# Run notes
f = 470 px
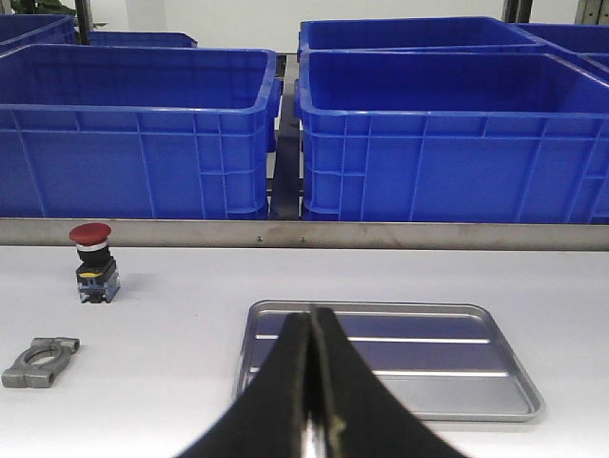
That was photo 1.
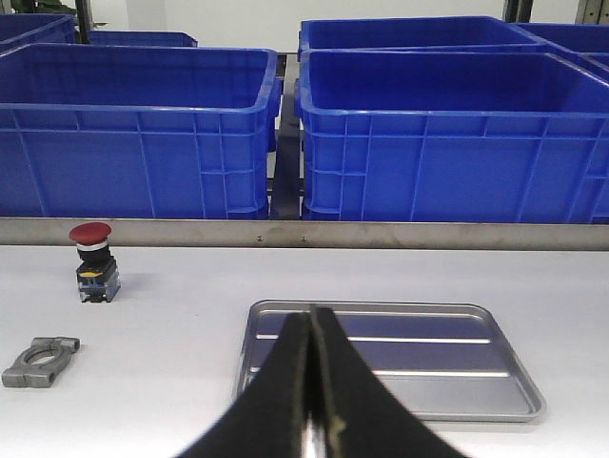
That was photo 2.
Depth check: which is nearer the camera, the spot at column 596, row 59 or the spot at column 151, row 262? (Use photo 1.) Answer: the spot at column 151, row 262
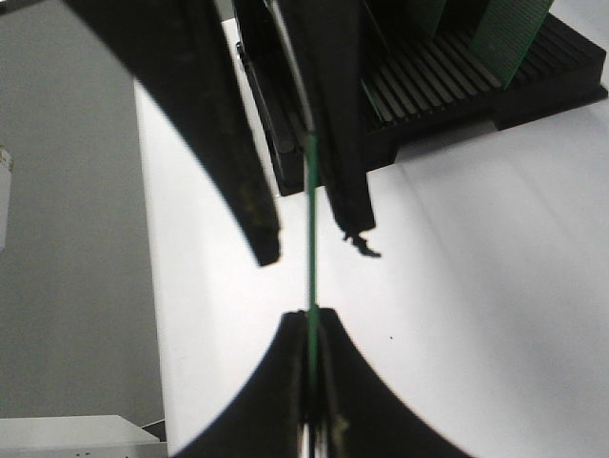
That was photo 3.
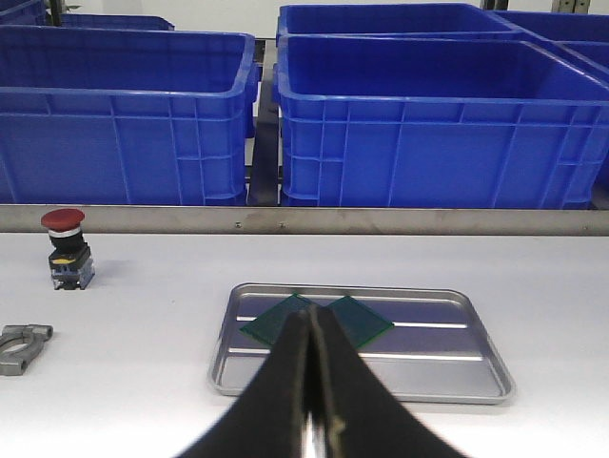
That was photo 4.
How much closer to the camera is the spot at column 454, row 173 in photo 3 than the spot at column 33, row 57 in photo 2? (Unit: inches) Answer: 16.9 in
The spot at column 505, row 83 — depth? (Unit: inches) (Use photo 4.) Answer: 32.4 in
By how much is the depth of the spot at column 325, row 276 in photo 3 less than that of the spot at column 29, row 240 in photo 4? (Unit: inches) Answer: 10.0 in
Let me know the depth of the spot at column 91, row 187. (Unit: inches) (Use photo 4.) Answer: 23.0 in
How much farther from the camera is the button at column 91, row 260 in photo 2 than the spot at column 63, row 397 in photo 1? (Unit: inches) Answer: 4.0 in
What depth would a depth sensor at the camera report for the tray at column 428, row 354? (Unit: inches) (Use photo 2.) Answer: 16.3 in
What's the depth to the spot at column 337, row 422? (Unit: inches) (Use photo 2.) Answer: 2.7 in
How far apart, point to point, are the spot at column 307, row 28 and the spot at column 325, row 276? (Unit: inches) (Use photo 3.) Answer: 9.5 in
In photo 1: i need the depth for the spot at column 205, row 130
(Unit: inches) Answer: 21.3 in
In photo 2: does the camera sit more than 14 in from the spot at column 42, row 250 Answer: yes
